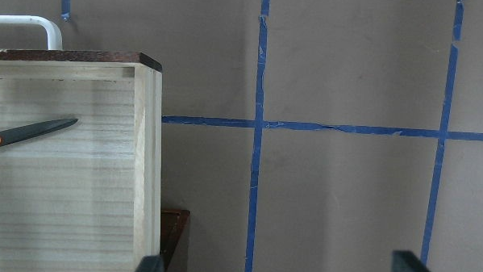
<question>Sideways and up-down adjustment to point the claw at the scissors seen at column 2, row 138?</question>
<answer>Left 0.255 meters, up 0.022 meters.</answer>
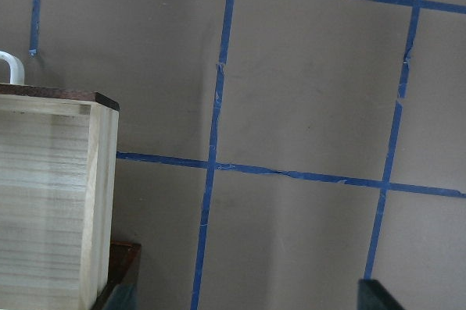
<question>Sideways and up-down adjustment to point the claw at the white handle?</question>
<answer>Left 0.201 meters, up 0.123 meters.</answer>
